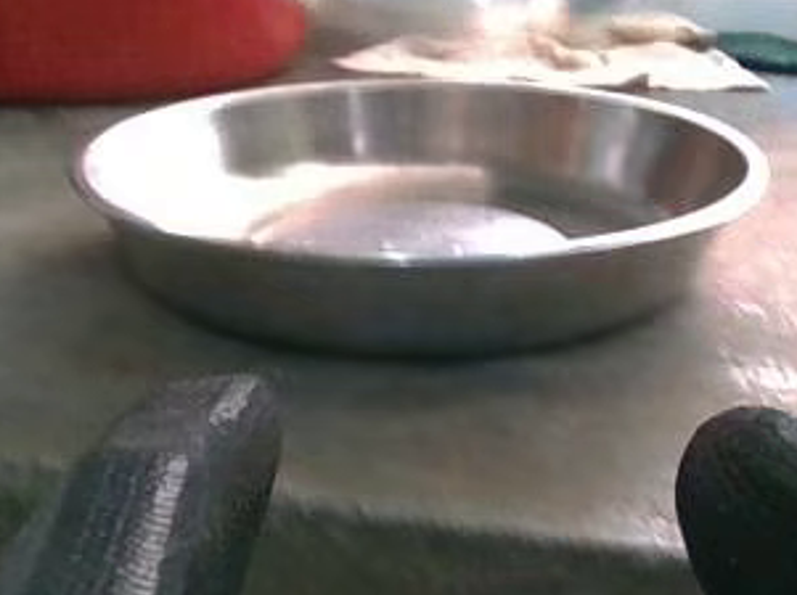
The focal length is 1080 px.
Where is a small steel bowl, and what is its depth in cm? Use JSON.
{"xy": [395, 218], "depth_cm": 33.6}
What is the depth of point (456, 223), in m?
0.330
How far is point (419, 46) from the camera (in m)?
0.636
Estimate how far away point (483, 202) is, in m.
0.351
